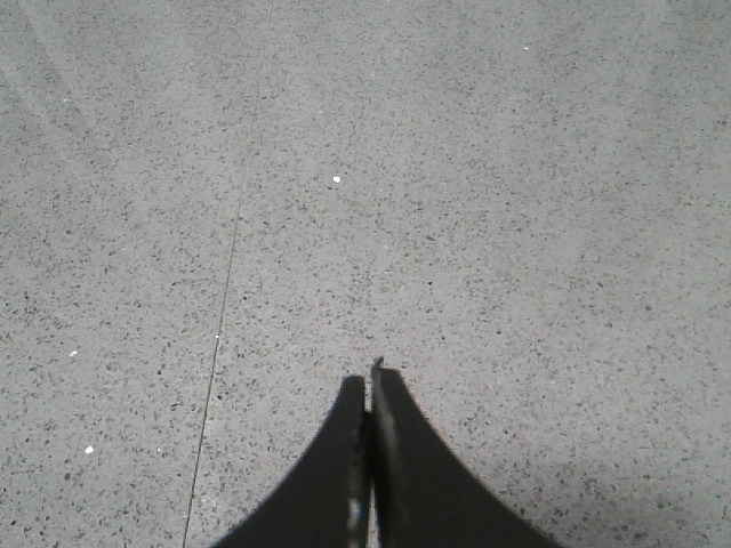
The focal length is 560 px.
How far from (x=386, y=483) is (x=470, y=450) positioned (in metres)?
0.199

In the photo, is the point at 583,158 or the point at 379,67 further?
the point at 379,67

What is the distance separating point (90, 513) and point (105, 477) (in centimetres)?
1.6

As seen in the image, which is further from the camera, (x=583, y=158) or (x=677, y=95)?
(x=677, y=95)

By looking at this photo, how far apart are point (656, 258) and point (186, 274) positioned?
0.912 feet

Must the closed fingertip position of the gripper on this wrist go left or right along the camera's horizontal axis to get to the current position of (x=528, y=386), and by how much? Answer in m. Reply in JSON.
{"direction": "right", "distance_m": 0.082}

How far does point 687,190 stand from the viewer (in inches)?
14.24

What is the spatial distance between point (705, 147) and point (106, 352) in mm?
400

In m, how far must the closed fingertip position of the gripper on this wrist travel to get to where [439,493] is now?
0.045

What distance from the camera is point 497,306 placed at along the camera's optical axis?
31.6 cm

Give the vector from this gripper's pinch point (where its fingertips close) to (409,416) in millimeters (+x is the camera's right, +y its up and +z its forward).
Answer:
(5, 6, -23)

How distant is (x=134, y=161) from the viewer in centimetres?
40.4

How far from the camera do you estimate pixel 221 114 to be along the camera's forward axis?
432mm

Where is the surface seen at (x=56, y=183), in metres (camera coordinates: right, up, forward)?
(-0.212, 0.054, 0.395)

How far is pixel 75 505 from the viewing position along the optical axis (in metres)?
0.264

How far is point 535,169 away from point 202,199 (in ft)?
0.736

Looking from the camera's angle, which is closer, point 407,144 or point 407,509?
point 407,509

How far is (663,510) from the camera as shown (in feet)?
0.819

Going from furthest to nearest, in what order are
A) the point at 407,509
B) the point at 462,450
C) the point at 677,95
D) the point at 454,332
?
the point at 677,95 → the point at 454,332 → the point at 462,450 → the point at 407,509

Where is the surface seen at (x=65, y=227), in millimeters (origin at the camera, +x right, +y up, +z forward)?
(-193, 22, 370)

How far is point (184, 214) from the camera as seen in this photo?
37.1 centimetres

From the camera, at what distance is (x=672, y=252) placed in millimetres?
333

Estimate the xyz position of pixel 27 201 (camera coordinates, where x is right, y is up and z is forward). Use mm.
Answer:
(-227, 40, 386)

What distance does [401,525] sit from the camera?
66mm

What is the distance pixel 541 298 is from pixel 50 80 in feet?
1.396

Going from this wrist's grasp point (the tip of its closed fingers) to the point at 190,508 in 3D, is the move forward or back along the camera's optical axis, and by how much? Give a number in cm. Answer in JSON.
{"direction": "forward", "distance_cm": 14.4}

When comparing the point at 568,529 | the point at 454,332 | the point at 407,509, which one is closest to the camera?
the point at 407,509
